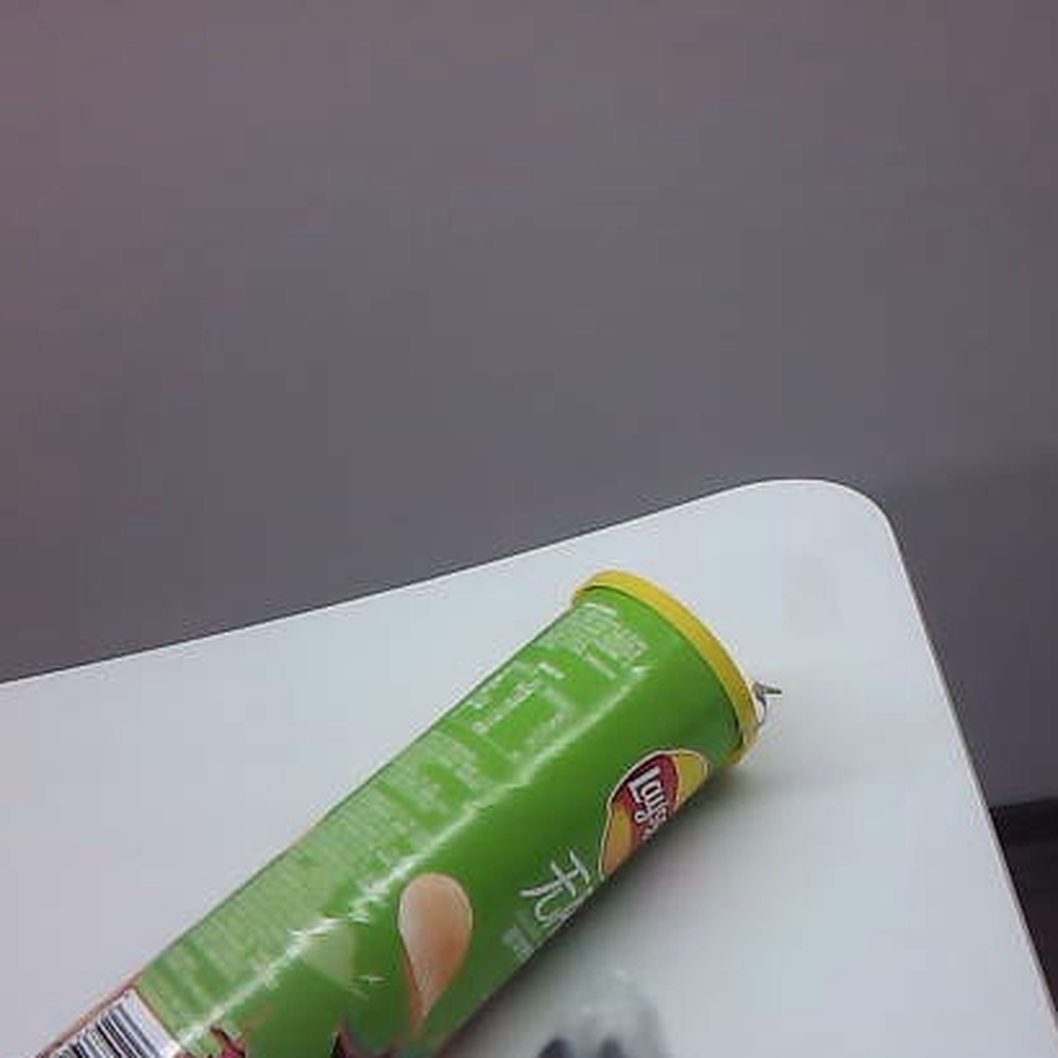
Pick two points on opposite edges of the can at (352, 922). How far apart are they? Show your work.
True size ~ 6.2 cm
Endpoints: (289, 848), (448, 1035)
Apparent size = sqrt((448 - 289)**2 + (1035 - 848)**2) = 245 px
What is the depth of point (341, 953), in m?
0.278
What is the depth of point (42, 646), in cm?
93.5
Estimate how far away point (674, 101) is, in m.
0.665
